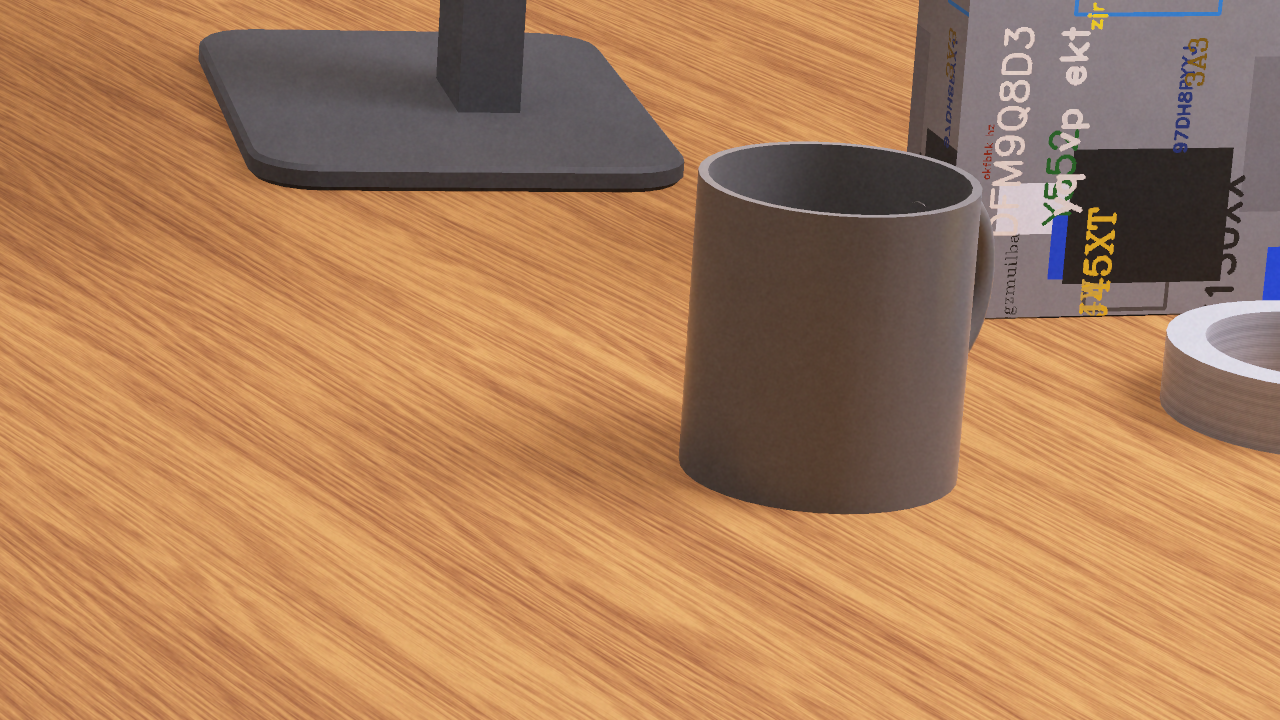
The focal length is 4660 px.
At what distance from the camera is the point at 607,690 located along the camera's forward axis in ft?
4.234

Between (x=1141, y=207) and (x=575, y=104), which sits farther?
(x=575, y=104)

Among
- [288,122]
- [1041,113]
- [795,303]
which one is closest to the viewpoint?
[795,303]

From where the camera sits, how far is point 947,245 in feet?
4.703

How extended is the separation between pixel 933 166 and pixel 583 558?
18.9 centimetres

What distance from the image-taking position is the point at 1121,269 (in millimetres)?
1664

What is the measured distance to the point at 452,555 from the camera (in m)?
1.387

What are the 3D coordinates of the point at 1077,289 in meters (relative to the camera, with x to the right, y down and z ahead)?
(0.156, -0.025, 1.662)

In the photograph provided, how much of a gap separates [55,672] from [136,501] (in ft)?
0.475

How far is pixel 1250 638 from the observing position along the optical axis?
1.362 metres

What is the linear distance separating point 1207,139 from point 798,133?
0.894ft

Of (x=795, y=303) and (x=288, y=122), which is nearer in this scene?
(x=795, y=303)

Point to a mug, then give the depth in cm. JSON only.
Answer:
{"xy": [832, 325], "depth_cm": 142.6}

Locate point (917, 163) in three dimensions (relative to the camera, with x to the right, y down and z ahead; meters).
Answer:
(0.089, -0.063, 1.490)

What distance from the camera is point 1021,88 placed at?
163.2 centimetres

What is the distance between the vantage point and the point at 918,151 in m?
1.672

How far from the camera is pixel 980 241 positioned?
1.517 m

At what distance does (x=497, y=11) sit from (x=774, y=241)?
0.441 meters
